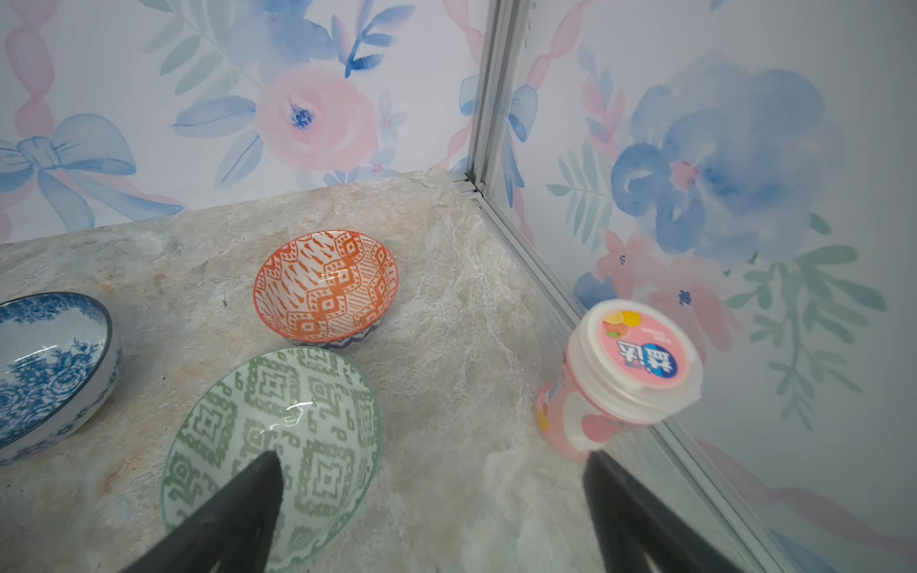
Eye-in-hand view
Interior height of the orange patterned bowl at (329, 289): 4.5 centimeters
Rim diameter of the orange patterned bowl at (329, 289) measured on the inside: 10.8 centimeters
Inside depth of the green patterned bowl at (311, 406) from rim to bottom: 4.4 centimeters
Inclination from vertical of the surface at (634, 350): 88°
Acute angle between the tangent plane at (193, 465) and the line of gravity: 20°
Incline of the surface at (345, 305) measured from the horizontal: 8°
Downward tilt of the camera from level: 48°
